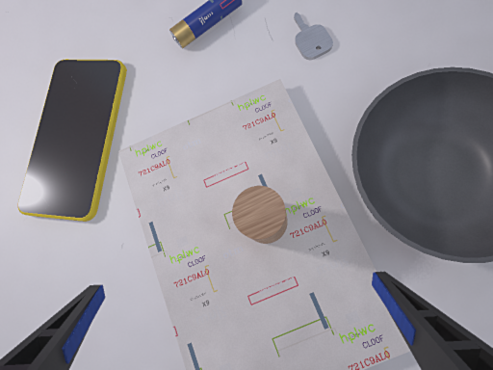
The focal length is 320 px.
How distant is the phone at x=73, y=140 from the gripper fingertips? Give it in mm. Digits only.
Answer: 223
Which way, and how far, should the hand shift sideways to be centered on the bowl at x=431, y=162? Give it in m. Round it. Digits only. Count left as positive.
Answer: -0.14
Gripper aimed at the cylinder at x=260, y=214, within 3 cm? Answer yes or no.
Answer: yes
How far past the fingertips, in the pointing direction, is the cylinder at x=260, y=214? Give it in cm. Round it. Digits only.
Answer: 7
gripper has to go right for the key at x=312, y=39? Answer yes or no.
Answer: yes
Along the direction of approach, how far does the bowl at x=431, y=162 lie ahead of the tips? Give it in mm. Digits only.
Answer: 118
